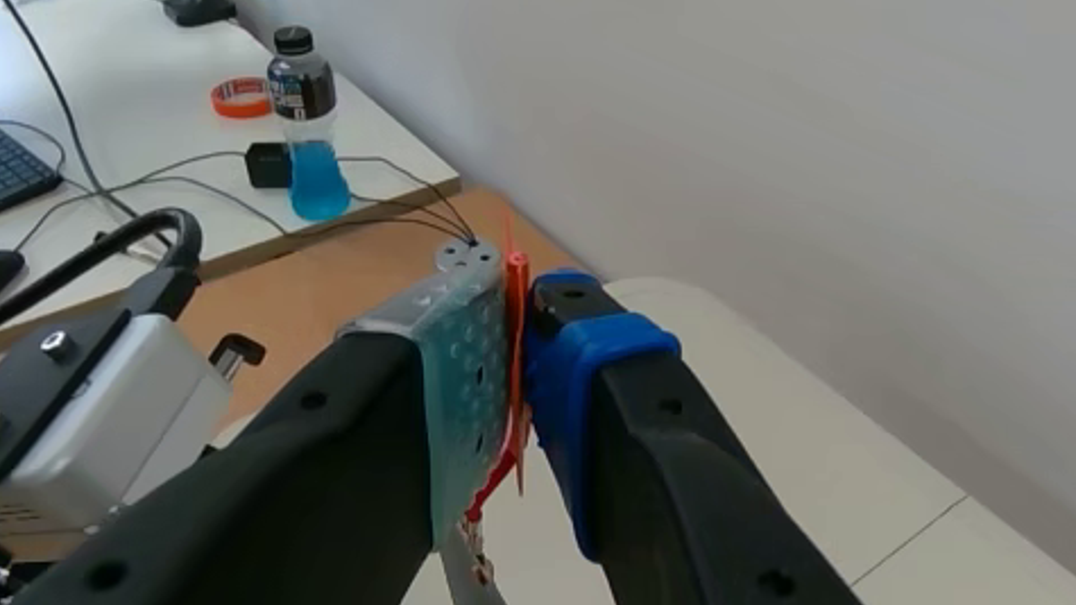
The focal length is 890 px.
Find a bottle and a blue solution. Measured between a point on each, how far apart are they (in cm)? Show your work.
Bottle: pixel (302, 78), depth ≈ 93.9 cm
Blue solution: pixel (316, 184), depth ≈ 104.0 cm
Gap in the image plane ≈ 10.4 cm
Depth gap = 104.0 - 93.9 = 10.1 cm
Total distance = √(gap in the image plane² + depth gap²) = √(10.4² + 10.1²) = 14.5 cm
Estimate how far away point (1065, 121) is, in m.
0.529
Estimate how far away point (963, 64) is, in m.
0.568
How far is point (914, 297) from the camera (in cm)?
66.6
